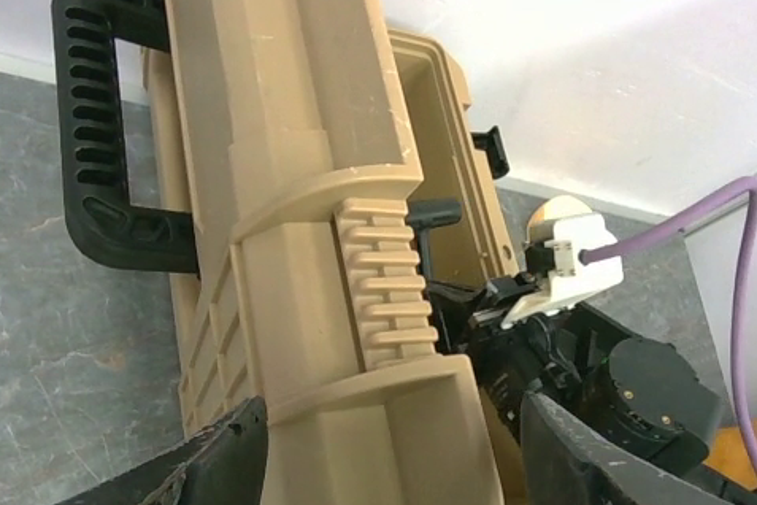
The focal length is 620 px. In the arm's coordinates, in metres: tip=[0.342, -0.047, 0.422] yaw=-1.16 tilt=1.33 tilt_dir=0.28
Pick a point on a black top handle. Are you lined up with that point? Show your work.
Black top handle: pixel (100, 7)
Where the gripper would land if lowered straight down: (362, 429)
Error right in the picture ≈ -0.094 m
Error up in the picture ≈ 0.199 m
Picture right, in the arm's axes = (cos(yaw), sin(yaw)) = (cos(-1.16), sin(-1.16)) = (0.399, -0.917)
Picture up, in the arm's axes = (-sin(yaw), cos(yaw)) = (0.917, 0.399)
Move = error right × picture right + error up × picture up = -0.094 × (0.399, -0.917) + 0.199 × (0.917, 0.399) = (0.145, 0.166) m
Goal = tip + move = (0.342, -0.047) + (0.145, 0.166) = (0.487, 0.119) m
Distance to move = √(0.145² + 0.166²) = 0.220 m
Lined up (within 0.02 m)? 0.220 ≥ 0.02, so no
